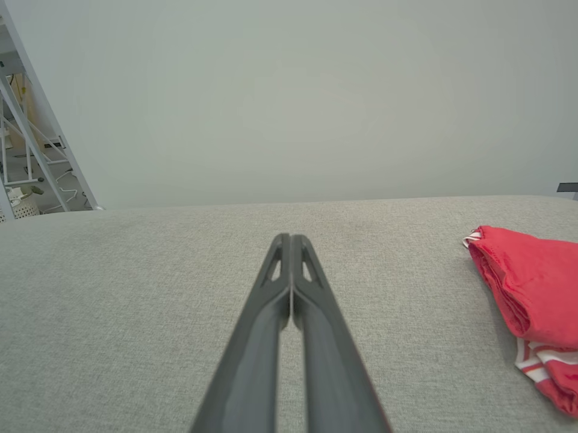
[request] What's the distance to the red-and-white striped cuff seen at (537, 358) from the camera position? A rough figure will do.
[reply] 20 centimetres
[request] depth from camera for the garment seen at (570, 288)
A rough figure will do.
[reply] 23 centimetres
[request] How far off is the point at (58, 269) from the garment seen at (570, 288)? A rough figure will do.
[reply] 54 centimetres
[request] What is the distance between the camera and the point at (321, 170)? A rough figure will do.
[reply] 66 centimetres
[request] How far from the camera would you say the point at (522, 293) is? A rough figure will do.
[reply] 22 centimetres
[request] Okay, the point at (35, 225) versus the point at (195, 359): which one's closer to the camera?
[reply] the point at (195, 359)
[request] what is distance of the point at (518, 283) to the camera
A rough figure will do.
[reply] 24 centimetres
